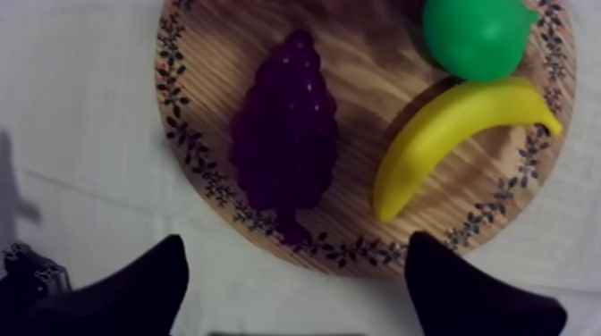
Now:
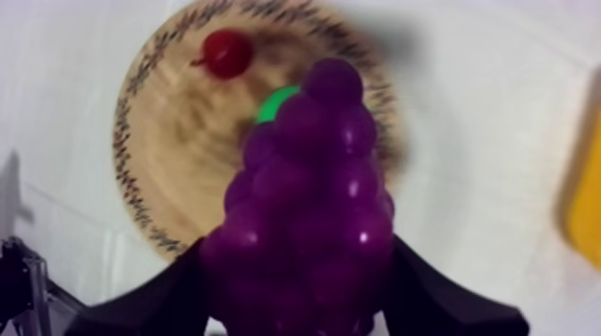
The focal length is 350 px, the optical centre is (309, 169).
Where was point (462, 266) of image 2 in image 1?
out of view
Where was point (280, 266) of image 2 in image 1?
moved
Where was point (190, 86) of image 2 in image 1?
out of view
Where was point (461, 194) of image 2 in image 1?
out of view
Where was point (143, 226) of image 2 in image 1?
[219, 204]
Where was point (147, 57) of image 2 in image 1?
out of view
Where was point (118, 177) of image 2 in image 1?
[170, 135]
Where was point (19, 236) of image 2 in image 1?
[24, 242]
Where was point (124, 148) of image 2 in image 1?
[177, 90]
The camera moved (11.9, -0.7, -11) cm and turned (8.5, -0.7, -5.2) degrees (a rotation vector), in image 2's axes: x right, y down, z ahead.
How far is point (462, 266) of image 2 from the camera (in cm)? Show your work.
In image 1: out of view, so can't triangulate
Depth by eye ≈ 32.1 cm
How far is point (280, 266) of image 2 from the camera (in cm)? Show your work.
In image 1: it moved, so can't triangulate
Depth by eye ≈ 9.3 cm
